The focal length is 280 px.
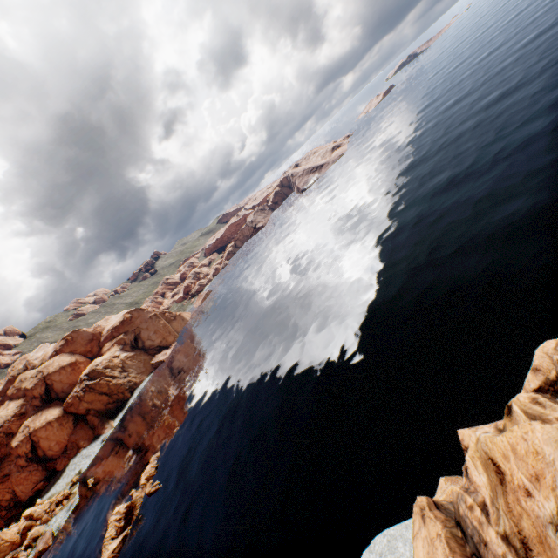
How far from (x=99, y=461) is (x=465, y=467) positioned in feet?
284

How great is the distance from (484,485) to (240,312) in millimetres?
68703

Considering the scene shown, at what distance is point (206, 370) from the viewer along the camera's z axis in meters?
62.3

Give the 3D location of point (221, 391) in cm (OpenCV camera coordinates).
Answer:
(-1046, 2037, 5034)

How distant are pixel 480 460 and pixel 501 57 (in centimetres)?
10489

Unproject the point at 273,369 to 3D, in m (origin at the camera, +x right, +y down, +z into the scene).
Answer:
(-0.88, 14.06, 43.47)

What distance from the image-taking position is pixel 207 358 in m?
67.1

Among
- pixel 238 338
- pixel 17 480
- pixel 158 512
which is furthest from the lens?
pixel 17 480

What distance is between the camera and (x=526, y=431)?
677 centimetres

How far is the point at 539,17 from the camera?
246 ft

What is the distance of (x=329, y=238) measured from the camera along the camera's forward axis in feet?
221

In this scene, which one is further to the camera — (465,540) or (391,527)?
(391,527)

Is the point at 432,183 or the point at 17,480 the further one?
the point at 17,480

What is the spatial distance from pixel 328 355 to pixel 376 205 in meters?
39.2

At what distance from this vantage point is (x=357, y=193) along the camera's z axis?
7688 centimetres

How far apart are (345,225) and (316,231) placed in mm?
13939

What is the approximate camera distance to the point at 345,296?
144 feet

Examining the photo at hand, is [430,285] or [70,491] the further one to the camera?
[70,491]

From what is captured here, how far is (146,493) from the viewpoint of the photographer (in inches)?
1673

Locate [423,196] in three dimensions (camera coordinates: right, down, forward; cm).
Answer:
(2546, -1453, 4922)

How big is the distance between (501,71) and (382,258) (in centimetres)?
6257

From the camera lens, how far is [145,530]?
37.4 meters

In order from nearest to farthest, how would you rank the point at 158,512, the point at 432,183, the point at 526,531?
the point at 526,531
the point at 158,512
the point at 432,183
